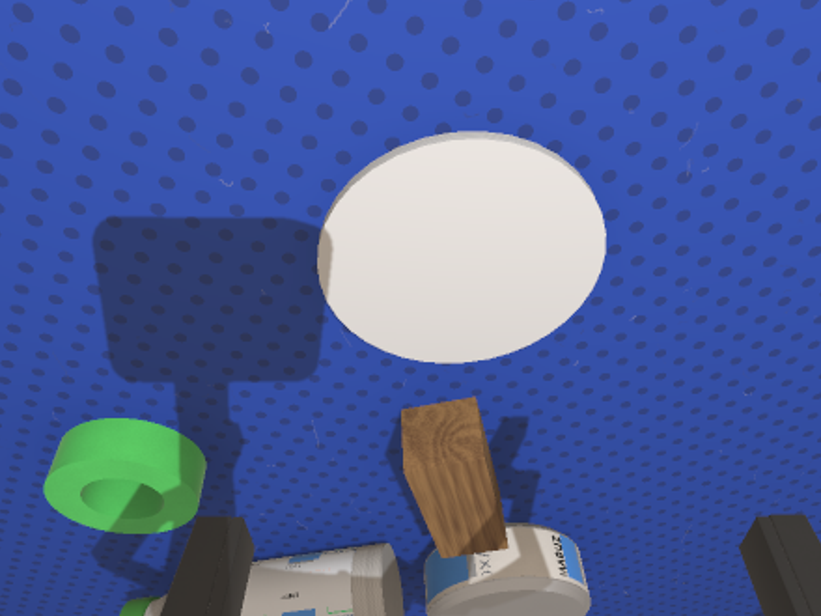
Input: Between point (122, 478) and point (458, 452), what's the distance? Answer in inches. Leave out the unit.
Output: 5.1
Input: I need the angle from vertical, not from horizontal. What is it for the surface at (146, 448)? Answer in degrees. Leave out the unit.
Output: 0
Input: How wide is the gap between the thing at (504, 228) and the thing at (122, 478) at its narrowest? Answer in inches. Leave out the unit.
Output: 3.7
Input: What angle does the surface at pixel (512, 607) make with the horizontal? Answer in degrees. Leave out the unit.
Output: 0
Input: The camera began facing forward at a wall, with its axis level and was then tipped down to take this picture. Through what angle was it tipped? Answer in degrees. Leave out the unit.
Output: 46
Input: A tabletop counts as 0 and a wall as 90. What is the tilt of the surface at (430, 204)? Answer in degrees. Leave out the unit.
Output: 0
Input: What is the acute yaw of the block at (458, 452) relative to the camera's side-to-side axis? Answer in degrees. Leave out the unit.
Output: 77
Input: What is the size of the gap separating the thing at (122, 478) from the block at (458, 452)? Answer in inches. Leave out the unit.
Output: 3.4
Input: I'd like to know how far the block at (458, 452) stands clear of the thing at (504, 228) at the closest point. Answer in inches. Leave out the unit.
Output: 1.0
